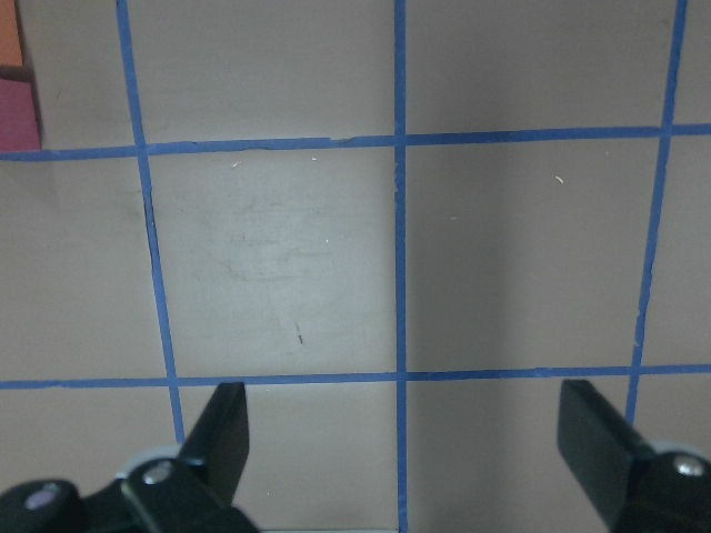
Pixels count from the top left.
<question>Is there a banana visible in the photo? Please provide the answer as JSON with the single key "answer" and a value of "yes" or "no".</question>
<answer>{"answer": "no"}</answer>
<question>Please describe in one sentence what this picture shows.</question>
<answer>The picture shows a pale, flat surface divided into a grid by blue lines, with the dark jaws of a gripper at the lower corners and two coloured, block-like objects partly visible at the upper left.</answer>
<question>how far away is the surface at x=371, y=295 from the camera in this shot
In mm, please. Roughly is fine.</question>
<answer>516 mm</answer>
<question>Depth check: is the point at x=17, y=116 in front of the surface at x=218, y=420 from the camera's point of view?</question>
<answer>no</answer>
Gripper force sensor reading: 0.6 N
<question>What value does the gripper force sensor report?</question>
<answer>The gripper force sensor reports 0.6 N.</answer>
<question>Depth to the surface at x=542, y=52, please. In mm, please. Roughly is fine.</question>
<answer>451 mm</answer>
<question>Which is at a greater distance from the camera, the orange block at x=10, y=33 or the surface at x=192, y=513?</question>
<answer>the orange block at x=10, y=33</answer>
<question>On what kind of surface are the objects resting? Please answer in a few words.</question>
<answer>A pale surface with blue grid lines.</answer>
